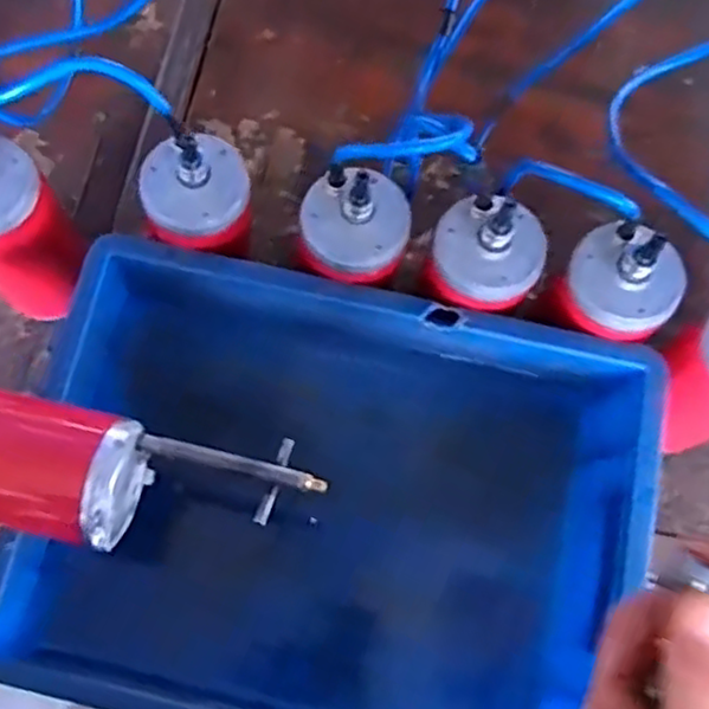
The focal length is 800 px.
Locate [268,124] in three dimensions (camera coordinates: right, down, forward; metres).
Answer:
(-0.081, -0.212, 0.739)

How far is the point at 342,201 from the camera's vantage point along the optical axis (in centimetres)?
52.8

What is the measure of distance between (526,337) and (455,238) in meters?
0.082

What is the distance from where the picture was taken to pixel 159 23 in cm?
76.3

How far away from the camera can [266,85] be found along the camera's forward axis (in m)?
0.752

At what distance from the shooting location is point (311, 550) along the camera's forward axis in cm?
65.2

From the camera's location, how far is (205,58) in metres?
0.757

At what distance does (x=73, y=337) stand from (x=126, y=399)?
0.107 meters

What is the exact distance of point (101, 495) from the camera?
42.4 centimetres

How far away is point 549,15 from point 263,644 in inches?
26.38

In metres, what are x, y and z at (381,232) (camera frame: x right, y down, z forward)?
(0.017, -0.081, 0.535)

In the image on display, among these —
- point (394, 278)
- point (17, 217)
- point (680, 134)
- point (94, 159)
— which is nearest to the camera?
point (17, 217)

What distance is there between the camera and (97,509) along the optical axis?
422 millimetres

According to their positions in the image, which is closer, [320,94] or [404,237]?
[404,237]

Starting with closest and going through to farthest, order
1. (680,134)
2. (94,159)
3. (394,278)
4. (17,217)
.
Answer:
(17,217)
(394,278)
(94,159)
(680,134)

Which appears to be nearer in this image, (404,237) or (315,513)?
(404,237)

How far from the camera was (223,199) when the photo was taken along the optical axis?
0.530 metres

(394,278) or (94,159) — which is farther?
(94,159)

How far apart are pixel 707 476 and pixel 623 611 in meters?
0.356

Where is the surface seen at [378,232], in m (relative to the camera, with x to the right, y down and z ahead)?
(0.015, -0.081, 0.534)

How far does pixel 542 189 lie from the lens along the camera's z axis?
28.71 inches

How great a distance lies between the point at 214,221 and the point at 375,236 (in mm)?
108

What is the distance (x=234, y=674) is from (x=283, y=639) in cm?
4.7
